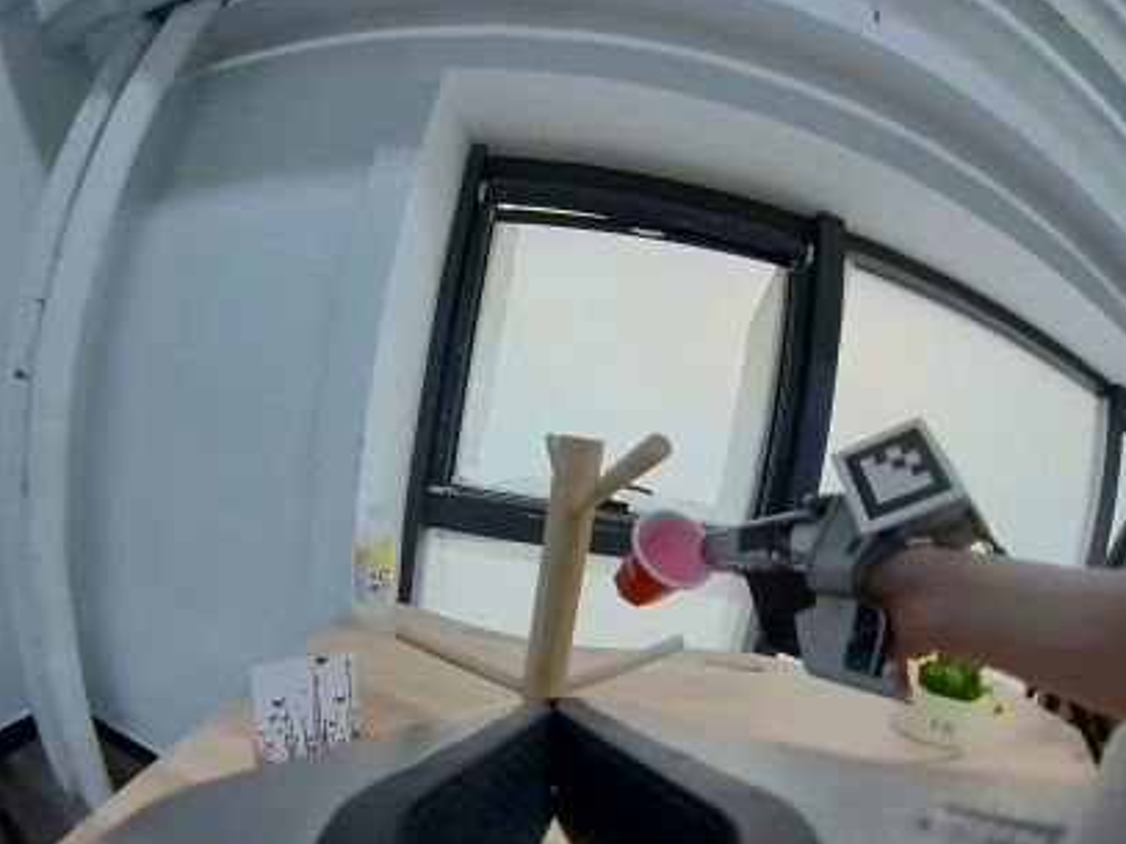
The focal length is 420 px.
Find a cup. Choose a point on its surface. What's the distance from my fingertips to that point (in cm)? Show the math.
Where the fingertips would meet: pixel (563, 675), depth ≈ 11.0 cm
Cup: pixel (668, 563), depth ≈ 32.2 cm
Ahead = object depth - fingertip depth = 32.2 - 11.0 = 21.2 cm
Right of the fingertips ≈ 9.8 cm
Down from the fingertips ≈ 1.0 cm
Total distance = sqrt(ahead^2 + right^2 + down^2) = sqrt(21.2^2 + 9.8^2 + 1.0^2) = 23.4 cm
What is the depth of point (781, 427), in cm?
91.8
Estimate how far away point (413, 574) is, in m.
0.97
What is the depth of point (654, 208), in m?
0.88
